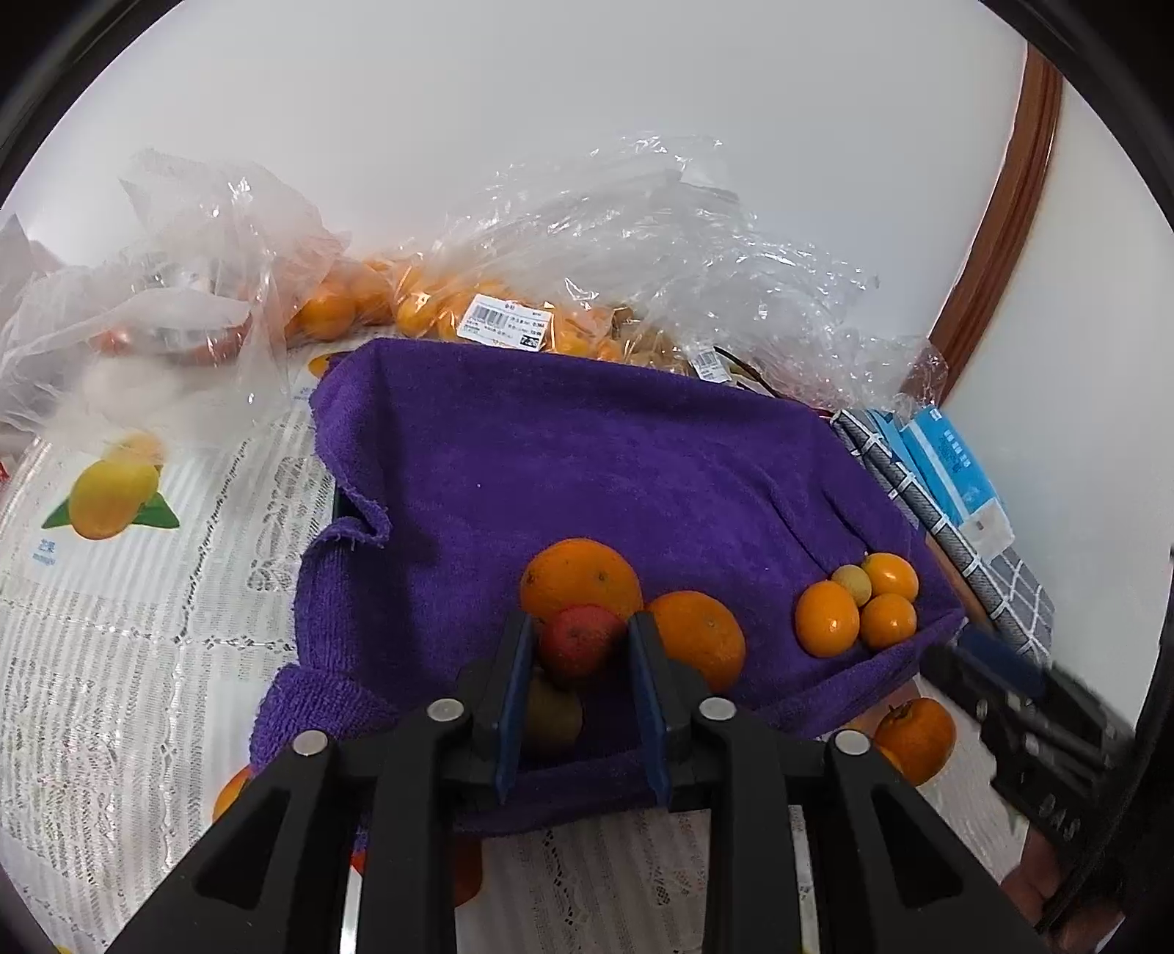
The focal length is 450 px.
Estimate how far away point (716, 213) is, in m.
0.34
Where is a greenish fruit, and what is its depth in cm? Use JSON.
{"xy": [551, 709], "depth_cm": 11.5}
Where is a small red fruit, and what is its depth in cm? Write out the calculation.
Location: (580, 646)
Endpoints: (546, 664), (613, 615)
Apparent size = √((613 - 546)² + (664 - 615)²) = 83 px
True size ≈ 2.2 cm
Distance from the camera = focal length × true size / apparent size = 450 × 2.2 / 83 = 11.9 cm
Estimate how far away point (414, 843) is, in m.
0.04
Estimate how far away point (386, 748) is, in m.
0.07
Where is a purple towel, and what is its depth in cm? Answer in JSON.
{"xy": [588, 456], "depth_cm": 23.8}
